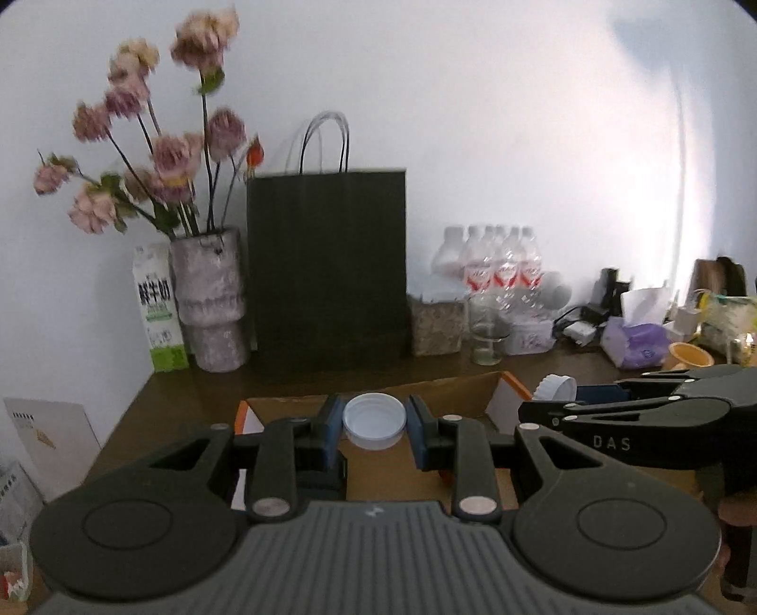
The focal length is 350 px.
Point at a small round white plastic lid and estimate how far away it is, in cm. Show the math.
Location: (374, 421)
Opposite edges: (374, 392), (374, 451)
Span in the image = 451 - 392 = 59 px
Actual span ~ 2.3 cm
Distance = focal length * actual span / span in the image = 350 * 2.3 / 59 = 13.6 cm
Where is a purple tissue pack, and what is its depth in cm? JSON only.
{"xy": [637, 342], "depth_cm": 53.7}
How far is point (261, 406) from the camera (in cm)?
39.4
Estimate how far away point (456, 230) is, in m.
0.670
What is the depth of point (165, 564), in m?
0.038
